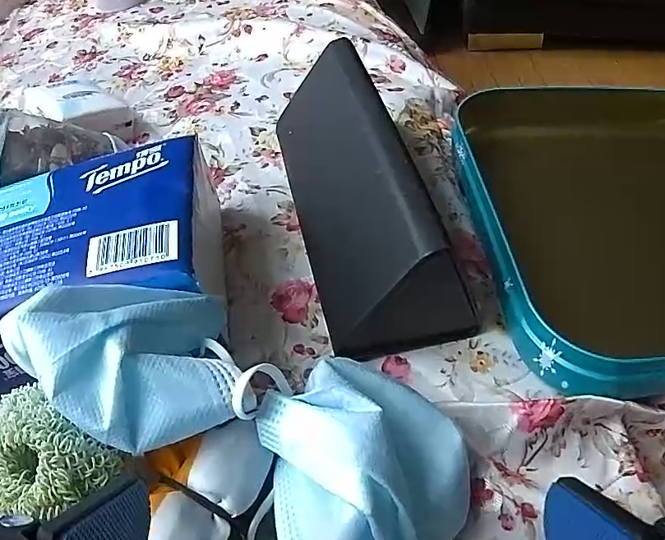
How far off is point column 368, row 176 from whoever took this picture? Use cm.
Approximately 25.1 cm

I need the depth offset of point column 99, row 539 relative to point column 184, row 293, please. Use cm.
Approximately -11.6 cm

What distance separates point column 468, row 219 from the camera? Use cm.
Approximately 29.5 cm

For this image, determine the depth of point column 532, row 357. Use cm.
Approximately 23.7 cm

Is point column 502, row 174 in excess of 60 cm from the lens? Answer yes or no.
No

